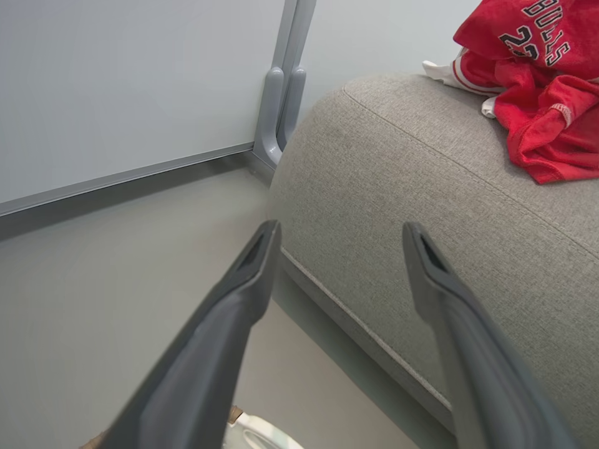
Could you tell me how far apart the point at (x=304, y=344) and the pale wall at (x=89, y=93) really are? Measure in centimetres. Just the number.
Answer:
42.6
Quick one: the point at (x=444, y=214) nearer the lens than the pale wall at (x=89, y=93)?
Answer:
Yep.
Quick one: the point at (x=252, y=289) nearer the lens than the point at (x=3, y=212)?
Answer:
Yep.
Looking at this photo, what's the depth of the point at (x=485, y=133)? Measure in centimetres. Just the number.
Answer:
27.3
